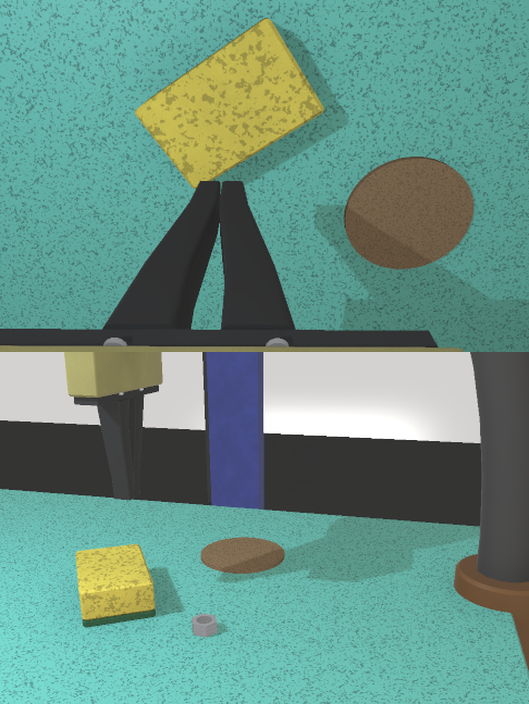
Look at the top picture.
Robot self-check: advance 200 millimetres in gripper direction; still short of the coaster at (x=408, y=212)? Answer yes or no.
No
If the gripper were to line up with the coaster at (x=408, y=212), would it shift left or right?
Right
To point my fingers straight at the coaster at (x=408, y=212), up or down in my image?
Down
